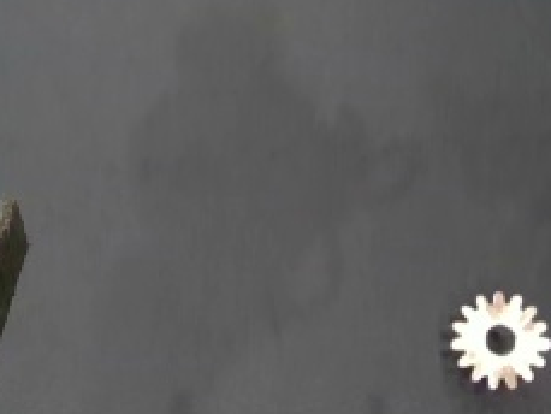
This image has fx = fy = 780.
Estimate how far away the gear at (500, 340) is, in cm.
41.1
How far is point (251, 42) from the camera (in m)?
0.468
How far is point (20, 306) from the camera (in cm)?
44.1
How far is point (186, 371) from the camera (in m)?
0.434
